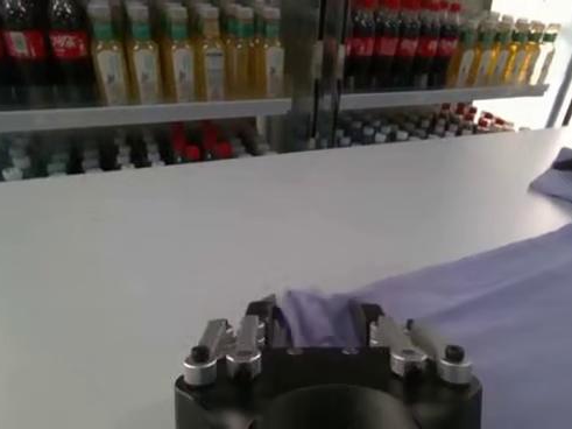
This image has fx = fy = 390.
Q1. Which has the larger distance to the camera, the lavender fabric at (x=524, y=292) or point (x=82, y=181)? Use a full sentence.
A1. Out of the lavender fabric at (x=524, y=292) and point (x=82, y=181), the one further from the camera is point (x=82, y=181).

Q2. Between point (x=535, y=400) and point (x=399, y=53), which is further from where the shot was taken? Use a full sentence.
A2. Measured from the camera, the farther of point (x=399, y=53) and point (x=535, y=400) is point (x=399, y=53).

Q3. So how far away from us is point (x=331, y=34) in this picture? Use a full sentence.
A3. Point (x=331, y=34) is at a depth of 84.5 centimeters.

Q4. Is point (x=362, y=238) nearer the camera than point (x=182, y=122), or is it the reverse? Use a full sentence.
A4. From the camera's viewpoint, the closer of point (x=362, y=238) and point (x=182, y=122) is point (x=362, y=238).

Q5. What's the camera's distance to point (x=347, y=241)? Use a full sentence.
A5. From the viewpoint of this photo, point (x=347, y=241) is 30.4 centimeters away.

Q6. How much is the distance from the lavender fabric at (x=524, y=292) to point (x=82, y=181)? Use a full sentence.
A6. The distance separating the lavender fabric at (x=524, y=292) and point (x=82, y=181) is roughly 37.2 centimeters.

